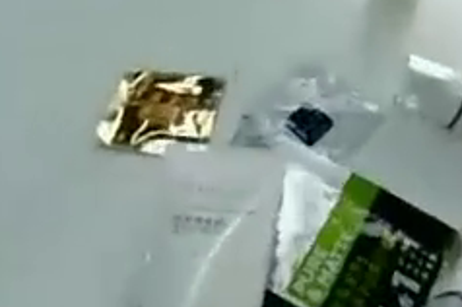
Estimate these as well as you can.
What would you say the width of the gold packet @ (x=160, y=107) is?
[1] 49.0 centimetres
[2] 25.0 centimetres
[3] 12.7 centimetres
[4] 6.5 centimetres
[4] 6.5 centimetres
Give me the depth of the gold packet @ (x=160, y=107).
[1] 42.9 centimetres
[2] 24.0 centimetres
[2] 24.0 centimetres
